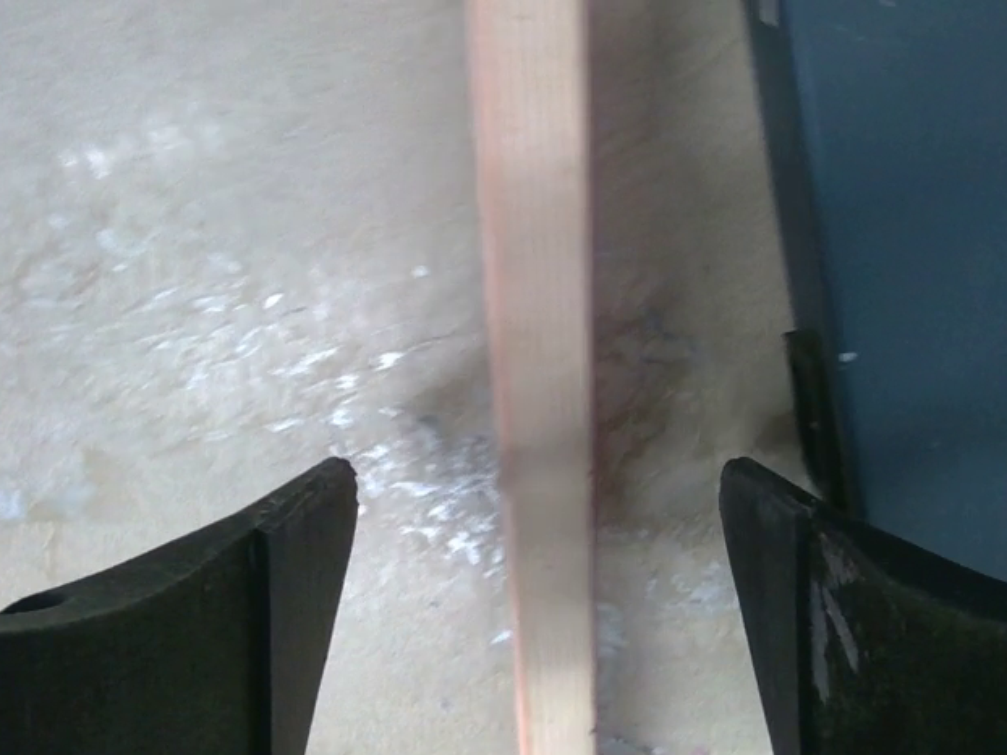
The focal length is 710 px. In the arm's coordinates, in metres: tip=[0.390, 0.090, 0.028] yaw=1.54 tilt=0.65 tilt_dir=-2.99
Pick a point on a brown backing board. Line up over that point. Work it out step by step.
Brown backing board: at (530, 65)
Where the gripper would land: (540, 466)
Gap right in the picture ≈ 0.000 m
Gap up in the picture ≈ 0.078 m
Picture right, in the arm's axes = (cos(yaw), sin(yaw)) = (cos(1.54), sin(1.54)) = (0.031, 1.000)
Picture up, in the arm's axes = (-sin(yaw), cos(yaw)) = (-1.000, 0.031)
Move = gap right · picture right + gap up · picture up = 0.000 · (0.031, 1.000) + 0.078 · (-1.000, 0.031) = (-0.078, 0.002) m
Goal = tip + move = (0.390, 0.090) + (-0.078, 0.002) = (0.312, 0.092) m
Length of the move = √((-0.078)² + 0.002²) = 0.078 m
Lined up to begin with (within 0.02 m)? 0.078 ≥ 0.02, so no
